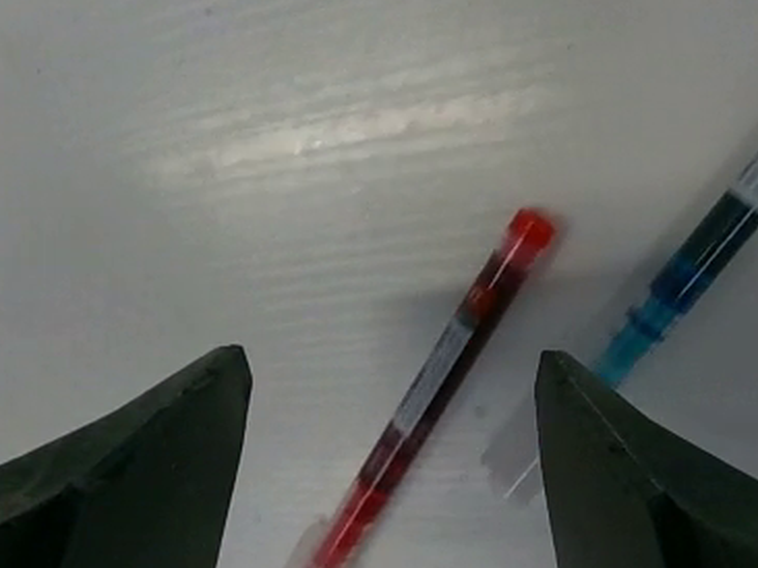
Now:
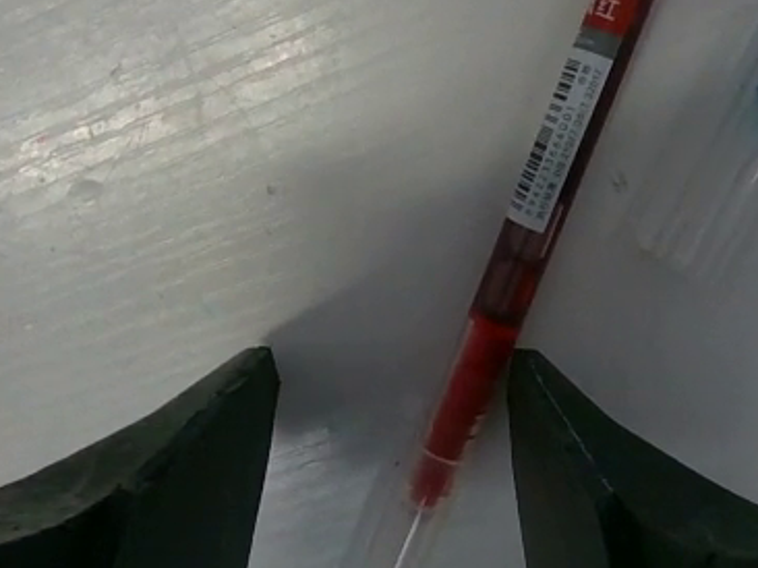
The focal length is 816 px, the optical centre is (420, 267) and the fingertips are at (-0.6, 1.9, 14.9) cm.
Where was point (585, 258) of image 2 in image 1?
[442, 458]
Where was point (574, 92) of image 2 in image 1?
[444, 347]
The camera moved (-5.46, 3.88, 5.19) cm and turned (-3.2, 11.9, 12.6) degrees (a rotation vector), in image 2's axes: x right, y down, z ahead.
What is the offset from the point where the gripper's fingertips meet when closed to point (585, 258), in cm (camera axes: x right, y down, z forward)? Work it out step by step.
Same point in image 1: (442, 458)
Lens distortion: small
Corrected for the turn = (442, 458) rotated by (3.2, -11.9, -12.6) degrees = (310, 422)
Disparity in x = 310 - 585 = -275 px
Pixels from centre = 310 - 420 = -110 px
Depth = (focal length × move right - pixels from centre × move ahead) / disparity = (816 × (-5.46) - (-110) × 5.19) / (-275) = (-4455.36 - (-570.9)) / (-275) = -3884.46 / (-275) = 14.1 cm
Right of the camera = (x - centre x) × depth / focal length = (585 - 420) × 14.1 / 816 = 2.9 cm
Down from the camera = (y - centre y) × depth / focal length = (258 - 267) × 14.1 / 816 = -0.2 cm
Offset = (right, down, depth) - fingertips = (2.9, -0.2, 14.1) - (-0.6, 1.9, 14.9) = (3.5, -2.1, -0.8) cm
Would closing now pinch that exact spot? no
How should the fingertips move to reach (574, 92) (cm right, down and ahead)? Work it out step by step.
Same point in image 1: (444, 347)
Lens distortion: small
Corrected for the turn = (444, 347) rotated by (3.2, -11.9, -12.6) degrees = (287, 314)
Disparity in x = 287 - 574 = -287 px
Pixels from centre = 287 - 420 = -133 px
Depth = (focal length × move right - pixels from centre × move ahead) / disparity = (816 × (-5.46) - (-133) × 5.19) / (-287) = (-4455.36 - (-690.27)) / (-287) = -3765.09 / (-287) = 13.1 cm
Right of the camera = (x - centre x) × depth / focal length = (574 - 420) × 13.1 / 816 = 2.5 cm
Down from the camera = (y - centre y) × depth / focal length = (92 - 267) × 13.1 / 816 = -2.8 cm
Offset = (right, down, depth) - fingertips = (2.5, -2.8, 13.1) - (-0.6, 1.9, 14.9) = (3.1, -4.7, -1.8) cm
Would closing now pinch that exact spot? no
